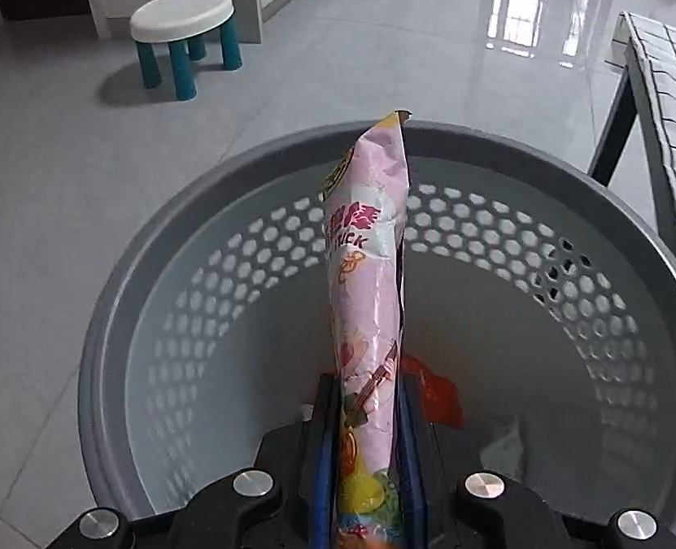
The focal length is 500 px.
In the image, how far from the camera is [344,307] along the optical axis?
4.25 inches

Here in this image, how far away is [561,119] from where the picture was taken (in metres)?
1.069

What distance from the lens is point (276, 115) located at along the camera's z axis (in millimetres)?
1067

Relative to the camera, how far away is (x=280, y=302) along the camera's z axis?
314 mm

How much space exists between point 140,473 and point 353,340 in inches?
4.48

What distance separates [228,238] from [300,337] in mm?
112

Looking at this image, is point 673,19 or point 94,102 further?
point 673,19

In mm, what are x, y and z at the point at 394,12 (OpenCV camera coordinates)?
(172, -833, 1429)

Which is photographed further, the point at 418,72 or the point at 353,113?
the point at 418,72

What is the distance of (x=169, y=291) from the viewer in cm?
22.9

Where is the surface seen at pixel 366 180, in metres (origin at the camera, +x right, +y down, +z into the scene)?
(0.007, -0.024, 0.127)

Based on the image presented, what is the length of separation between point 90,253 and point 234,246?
0.695 metres

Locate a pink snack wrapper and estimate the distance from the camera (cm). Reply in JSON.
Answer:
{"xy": [371, 288], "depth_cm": 11.0}

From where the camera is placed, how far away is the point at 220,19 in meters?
1.029

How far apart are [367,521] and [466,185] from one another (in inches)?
8.72

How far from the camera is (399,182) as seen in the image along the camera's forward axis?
13.2 cm

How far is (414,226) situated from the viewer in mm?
304

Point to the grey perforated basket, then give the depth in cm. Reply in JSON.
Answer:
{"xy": [651, 239], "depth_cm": 20.2}

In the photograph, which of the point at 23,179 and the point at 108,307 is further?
the point at 23,179
